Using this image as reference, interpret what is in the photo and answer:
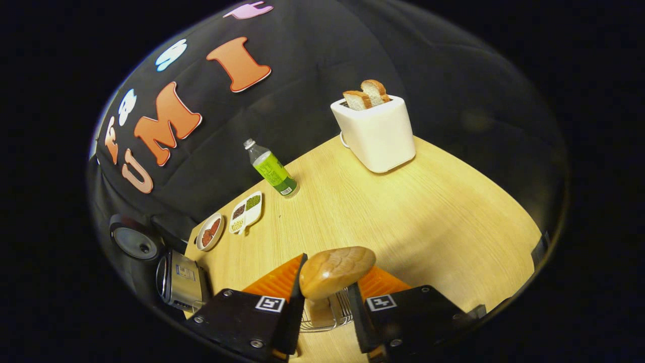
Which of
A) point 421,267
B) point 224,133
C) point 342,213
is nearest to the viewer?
point 421,267

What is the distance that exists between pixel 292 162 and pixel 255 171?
0.578 ft

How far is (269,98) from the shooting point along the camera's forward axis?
49.4 cm

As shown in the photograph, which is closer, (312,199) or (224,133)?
(312,199)

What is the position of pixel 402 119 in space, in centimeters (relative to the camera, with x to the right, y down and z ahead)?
(15.2, -14.4, 26.3)

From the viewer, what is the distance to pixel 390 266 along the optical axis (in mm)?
206

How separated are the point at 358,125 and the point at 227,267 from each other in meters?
0.54

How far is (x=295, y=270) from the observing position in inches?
4.45

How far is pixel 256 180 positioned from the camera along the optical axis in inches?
27.25

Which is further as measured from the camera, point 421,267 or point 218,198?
point 218,198

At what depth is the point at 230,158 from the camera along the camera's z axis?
59.0 cm

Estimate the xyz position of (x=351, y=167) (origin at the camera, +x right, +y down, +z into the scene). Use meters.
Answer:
(0.077, -0.053, 0.434)

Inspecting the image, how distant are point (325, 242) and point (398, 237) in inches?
5.48

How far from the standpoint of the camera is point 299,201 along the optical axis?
43.1cm

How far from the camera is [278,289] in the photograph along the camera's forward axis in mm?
85

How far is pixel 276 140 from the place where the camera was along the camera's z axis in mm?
604

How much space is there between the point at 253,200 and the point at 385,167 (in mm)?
436

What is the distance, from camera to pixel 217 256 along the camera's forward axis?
1.373 ft

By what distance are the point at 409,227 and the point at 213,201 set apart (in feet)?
2.71

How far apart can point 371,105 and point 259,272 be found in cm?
47.5

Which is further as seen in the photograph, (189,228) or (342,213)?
(189,228)

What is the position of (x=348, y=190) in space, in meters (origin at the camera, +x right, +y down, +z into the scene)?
(0.058, 0.016, 0.376)

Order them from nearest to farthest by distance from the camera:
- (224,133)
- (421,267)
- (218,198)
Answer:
(421,267) < (224,133) < (218,198)
